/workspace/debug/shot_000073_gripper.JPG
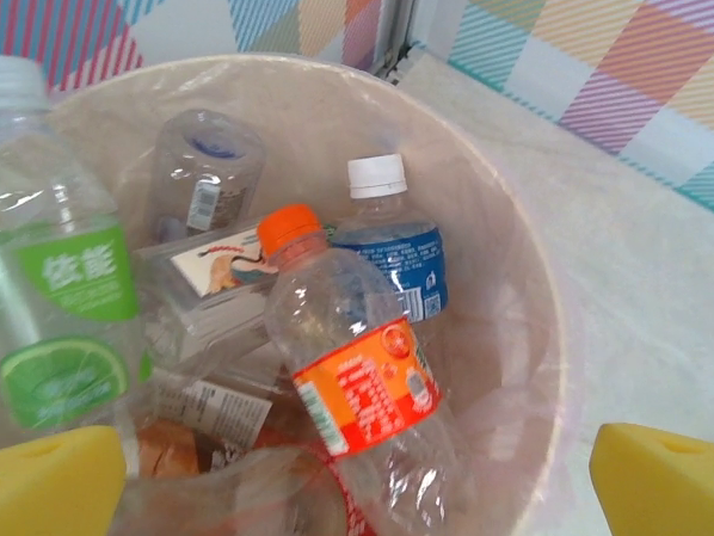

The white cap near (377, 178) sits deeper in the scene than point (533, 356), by 1.7 in.
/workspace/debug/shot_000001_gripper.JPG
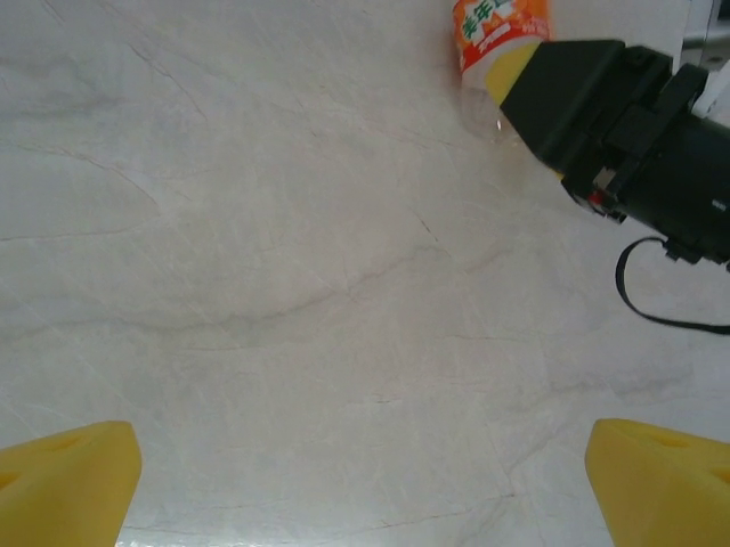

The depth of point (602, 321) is 13.6 in.
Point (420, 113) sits 11.4 in from the camera.
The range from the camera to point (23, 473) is 2.7 in.
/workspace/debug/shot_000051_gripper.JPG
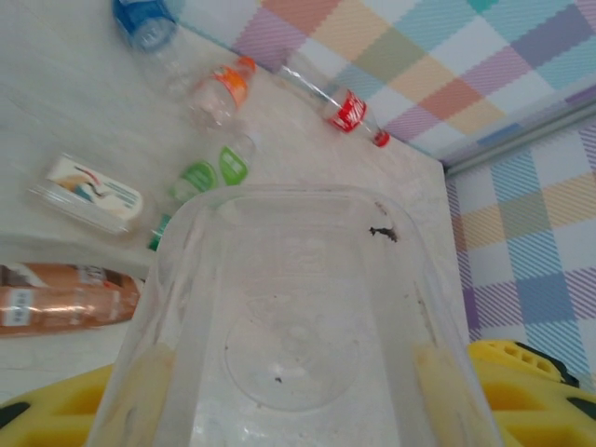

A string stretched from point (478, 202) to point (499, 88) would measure 10.9 in.
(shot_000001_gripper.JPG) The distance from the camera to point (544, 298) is 12.8 in.
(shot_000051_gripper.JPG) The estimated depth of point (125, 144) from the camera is 16.4 in.
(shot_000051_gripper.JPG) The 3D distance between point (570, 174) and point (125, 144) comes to 31.1 in.
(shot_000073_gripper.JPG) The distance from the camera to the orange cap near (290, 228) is 8.3 in.
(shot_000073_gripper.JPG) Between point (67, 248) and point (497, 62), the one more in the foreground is point (67, 248).
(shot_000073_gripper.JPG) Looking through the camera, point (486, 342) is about 9.4 in away.
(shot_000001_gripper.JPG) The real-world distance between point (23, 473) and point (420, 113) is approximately 10.9 in.
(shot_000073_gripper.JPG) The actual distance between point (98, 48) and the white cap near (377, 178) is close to 7.6 in.
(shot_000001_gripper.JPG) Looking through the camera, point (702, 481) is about 2.5 in away.
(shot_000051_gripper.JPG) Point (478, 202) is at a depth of 33.3 in.
